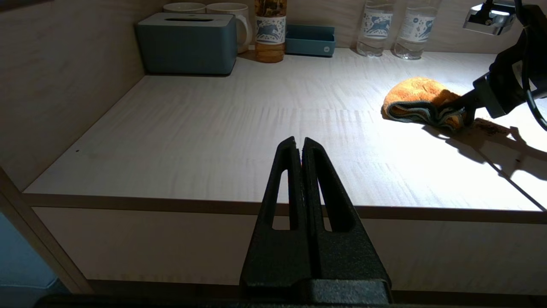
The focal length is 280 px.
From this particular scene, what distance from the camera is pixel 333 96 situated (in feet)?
1.529

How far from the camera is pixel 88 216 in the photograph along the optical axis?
29.4 cm

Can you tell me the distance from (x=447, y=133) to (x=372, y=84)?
6.85 inches

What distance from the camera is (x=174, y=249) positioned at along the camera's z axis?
1.074ft

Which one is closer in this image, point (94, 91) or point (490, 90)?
point (490, 90)

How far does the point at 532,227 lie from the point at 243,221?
307 millimetres

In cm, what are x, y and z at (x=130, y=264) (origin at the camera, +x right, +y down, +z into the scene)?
(-18.2, 13.5, 34.9)

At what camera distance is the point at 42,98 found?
0.996 ft

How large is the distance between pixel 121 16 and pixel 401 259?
530mm

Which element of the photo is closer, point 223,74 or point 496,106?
point 496,106

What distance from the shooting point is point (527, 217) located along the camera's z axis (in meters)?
0.282

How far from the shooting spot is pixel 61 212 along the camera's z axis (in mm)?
292

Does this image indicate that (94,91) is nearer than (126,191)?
No

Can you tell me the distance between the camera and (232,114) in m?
0.411

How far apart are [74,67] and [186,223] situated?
24.6cm

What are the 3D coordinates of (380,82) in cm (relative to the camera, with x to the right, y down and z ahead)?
(20.2, -14.1, 52.2)

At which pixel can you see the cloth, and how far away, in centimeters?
[419, 100], 40.7 centimeters

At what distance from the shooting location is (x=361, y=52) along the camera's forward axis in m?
0.647
